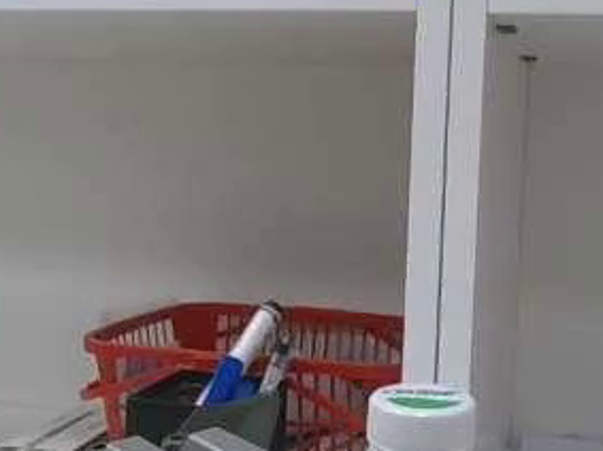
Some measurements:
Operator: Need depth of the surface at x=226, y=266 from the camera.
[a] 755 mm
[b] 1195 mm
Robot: [a] 755 mm
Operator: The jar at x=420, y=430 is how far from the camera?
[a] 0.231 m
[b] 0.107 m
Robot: [a] 0.231 m
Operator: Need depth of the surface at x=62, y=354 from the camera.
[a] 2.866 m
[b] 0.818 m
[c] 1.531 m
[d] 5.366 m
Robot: [b] 0.818 m
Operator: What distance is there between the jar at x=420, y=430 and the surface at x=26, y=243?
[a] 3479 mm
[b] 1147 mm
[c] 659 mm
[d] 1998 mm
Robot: [c] 659 mm
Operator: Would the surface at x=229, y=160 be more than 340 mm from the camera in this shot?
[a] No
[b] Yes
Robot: [b] Yes
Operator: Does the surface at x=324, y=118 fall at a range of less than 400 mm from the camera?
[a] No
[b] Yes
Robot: [a] No
